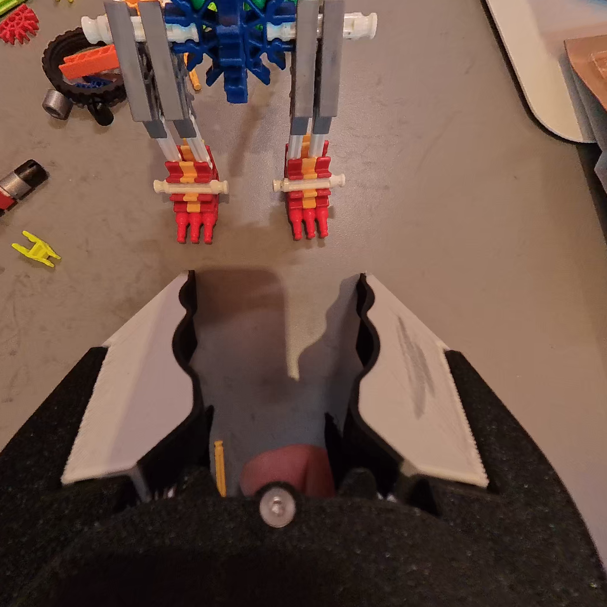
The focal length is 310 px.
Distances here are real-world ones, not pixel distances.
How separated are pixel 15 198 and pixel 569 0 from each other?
0.316m

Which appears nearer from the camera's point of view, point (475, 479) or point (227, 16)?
point (475, 479)

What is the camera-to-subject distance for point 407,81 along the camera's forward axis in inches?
6.98

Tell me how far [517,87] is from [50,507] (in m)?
0.257

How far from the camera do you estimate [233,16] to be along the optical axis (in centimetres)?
8.6

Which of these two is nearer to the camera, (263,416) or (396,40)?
(263,416)

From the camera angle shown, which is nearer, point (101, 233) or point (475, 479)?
point (475, 479)

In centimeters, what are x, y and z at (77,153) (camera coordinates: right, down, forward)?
(-11.7, -7.6, 15.2)

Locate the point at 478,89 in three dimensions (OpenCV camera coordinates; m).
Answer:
(0.093, -0.116, 0.180)

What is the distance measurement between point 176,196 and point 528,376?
0.183 meters

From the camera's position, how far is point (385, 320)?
0.105 m

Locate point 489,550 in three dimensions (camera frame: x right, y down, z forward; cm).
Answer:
(2.9, 4.0, 5.2)

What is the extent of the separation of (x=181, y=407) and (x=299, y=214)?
107 millimetres

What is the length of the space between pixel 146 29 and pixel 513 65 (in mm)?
190

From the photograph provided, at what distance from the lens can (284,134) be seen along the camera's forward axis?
0.165 metres

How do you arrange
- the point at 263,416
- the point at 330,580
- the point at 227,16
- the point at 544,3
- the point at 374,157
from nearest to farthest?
the point at 330,580
the point at 227,16
the point at 263,416
the point at 374,157
the point at 544,3

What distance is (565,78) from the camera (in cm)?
18.2

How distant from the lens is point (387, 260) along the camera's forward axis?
15.9cm

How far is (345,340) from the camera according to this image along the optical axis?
0.150 m

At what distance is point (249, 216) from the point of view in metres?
0.156

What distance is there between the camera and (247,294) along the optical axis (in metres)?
0.149

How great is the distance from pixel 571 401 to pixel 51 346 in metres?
0.242

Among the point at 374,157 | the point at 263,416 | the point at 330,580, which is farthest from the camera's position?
the point at 374,157
